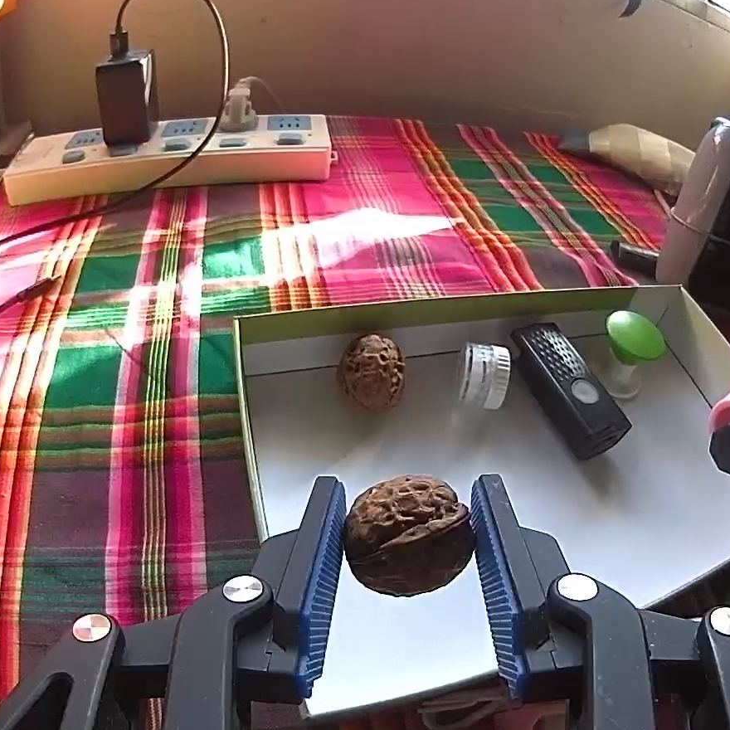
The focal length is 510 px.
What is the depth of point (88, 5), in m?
0.34
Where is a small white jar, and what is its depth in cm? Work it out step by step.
Pixel: (483, 374)
Edge pixels: (478, 407), (490, 344)
Size in the image = sqrt((490 - 478)^2 + (407 - 344)^2) = 64 px
Real size: about 2.6 cm
Depth = focal length * real size / size in the image = 510 * 2.6 / 64 = 20.7 cm
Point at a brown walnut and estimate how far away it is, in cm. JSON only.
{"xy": [408, 533], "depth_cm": 10.3}
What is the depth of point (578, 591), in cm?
7.4
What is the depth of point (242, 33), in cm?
41.5
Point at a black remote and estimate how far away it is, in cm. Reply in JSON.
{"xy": [568, 401], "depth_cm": 20.5}
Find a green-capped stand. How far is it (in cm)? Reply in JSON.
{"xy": [632, 347], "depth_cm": 22.3}
